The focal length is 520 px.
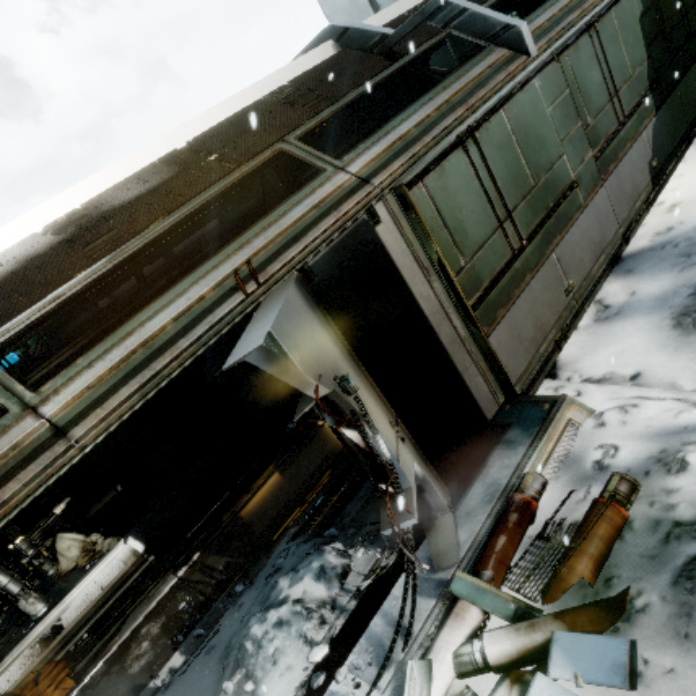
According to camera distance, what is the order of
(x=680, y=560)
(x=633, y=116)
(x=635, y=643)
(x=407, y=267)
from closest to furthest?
(x=635, y=643) < (x=680, y=560) < (x=407, y=267) < (x=633, y=116)

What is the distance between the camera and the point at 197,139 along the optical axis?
23.2 feet

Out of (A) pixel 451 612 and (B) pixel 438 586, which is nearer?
(A) pixel 451 612

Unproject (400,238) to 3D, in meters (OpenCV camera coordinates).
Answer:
(0.53, -1.04, 5.27)

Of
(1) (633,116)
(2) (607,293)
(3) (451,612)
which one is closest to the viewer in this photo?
(3) (451,612)

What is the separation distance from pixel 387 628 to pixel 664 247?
6.40m

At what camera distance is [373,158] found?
5.69 m

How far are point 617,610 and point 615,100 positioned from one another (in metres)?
7.49

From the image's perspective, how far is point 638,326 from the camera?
245 inches

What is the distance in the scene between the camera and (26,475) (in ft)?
10.9

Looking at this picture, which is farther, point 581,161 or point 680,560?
point 581,161

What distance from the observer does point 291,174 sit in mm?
11346

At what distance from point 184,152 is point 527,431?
5301mm

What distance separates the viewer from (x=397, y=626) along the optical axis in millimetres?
3953

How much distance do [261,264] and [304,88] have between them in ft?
14.4

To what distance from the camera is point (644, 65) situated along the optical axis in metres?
8.75

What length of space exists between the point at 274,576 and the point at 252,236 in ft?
12.9

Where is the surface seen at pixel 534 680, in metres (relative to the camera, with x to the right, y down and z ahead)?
(1.24, 2.22, 3.17)

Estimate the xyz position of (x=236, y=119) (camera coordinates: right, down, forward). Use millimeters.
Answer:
(-1450, -2950, 7382)

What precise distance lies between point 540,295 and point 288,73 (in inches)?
200

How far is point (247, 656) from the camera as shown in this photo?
4.74 metres

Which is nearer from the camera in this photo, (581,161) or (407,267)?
(407,267)

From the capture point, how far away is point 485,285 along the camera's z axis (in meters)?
5.78
